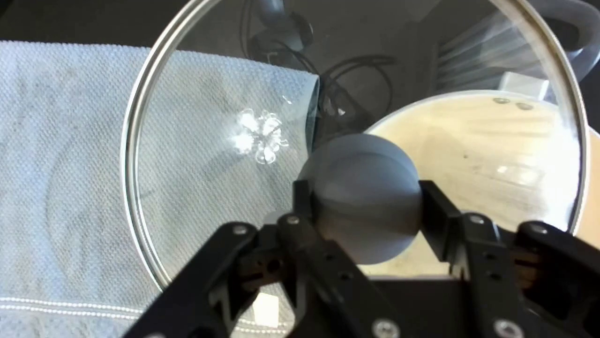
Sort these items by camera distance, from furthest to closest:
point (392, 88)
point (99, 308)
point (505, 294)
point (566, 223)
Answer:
point (99, 308) > point (392, 88) > point (566, 223) > point (505, 294)

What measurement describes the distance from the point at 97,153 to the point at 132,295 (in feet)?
0.507

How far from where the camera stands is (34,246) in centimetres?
37.3

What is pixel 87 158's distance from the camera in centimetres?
36.1

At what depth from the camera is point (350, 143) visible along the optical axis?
0.167 meters

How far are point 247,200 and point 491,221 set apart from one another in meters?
0.255

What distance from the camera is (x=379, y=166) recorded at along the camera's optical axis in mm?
153

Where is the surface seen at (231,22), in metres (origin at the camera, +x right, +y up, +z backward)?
(-0.070, 0.145, -0.339)

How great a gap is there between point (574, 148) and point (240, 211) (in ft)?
0.888

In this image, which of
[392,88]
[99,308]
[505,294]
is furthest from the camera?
[99,308]

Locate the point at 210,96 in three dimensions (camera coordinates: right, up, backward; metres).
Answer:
(-0.091, 0.073, -0.343)

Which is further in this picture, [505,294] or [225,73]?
[225,73]

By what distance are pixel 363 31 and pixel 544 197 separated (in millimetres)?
215

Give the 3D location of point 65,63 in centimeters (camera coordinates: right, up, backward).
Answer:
(-24.4, 11.0, -35.6)

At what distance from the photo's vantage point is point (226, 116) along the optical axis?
1.123ft

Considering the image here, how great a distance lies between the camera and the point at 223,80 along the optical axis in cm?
34.1

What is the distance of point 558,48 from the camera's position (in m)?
0.182

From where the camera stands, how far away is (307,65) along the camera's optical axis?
33.9 cm

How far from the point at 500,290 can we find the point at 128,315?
389 mm

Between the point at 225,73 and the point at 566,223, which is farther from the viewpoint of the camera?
the point at 225,73

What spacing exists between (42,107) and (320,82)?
0.292 meters

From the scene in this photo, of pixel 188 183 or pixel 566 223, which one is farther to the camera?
pixel 188 183

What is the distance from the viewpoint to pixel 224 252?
0.345 feet
